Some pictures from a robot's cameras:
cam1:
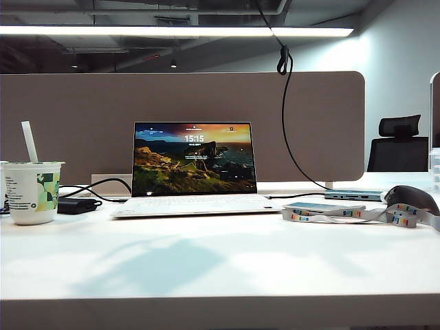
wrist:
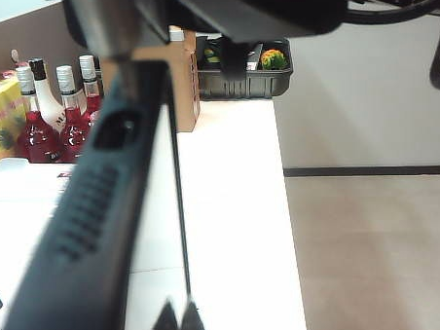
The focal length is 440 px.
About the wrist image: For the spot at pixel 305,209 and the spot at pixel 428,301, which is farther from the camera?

My answer is the spot at pixel 305,209.

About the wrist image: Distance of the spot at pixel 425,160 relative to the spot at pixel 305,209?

It comes to 0.82 metres.

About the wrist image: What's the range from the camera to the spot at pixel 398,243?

Roughly 2.07 metres from the viewpoint.

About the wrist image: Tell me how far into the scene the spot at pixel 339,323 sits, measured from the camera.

Somewhere near 1.66 metres.

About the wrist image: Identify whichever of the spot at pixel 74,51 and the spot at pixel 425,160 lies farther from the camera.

The spot at pixel 425,160 is the more distant one.

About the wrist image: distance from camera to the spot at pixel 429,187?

Roughly 2.50 metres.

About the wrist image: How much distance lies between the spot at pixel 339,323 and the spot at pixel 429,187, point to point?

Just about 1.19 metres.

